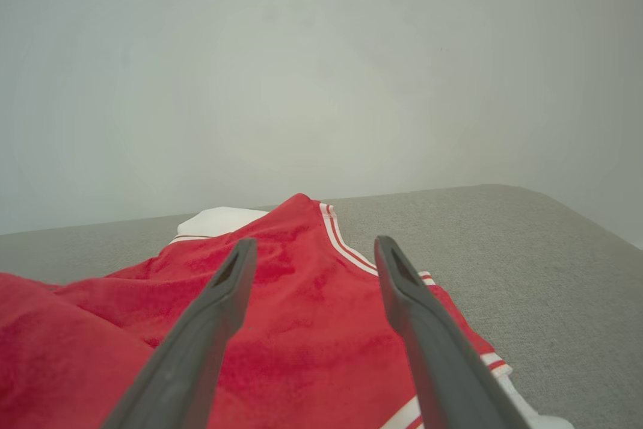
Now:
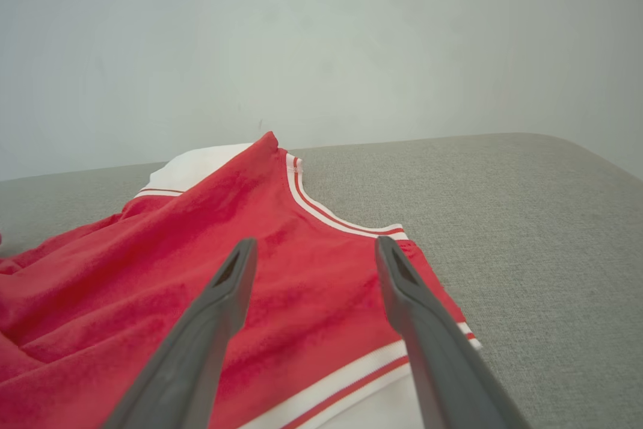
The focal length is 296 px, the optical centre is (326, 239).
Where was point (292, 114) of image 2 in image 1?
[285, 169]
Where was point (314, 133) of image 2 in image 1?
[306, 186]
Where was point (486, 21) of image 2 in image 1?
[456, 88]
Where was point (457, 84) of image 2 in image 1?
[434, 141]
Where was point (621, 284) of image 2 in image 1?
[578, 334]
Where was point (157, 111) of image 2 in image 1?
[160, 168]
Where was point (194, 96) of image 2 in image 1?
[195, 155]
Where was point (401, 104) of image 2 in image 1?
[385, 159]
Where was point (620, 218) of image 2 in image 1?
[579, 270]
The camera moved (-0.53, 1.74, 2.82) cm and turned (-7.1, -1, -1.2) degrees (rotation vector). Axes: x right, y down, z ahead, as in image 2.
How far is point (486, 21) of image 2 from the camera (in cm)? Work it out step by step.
Same point in image 1: (456, 88)
Lens distortion: too large to triangulate
Depth ≈ 46.8 cm
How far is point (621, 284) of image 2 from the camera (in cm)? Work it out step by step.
Same point in image 1: (578, 334)
Lens distortion: too large to triangulate
Depth ≈ 18.1 cm
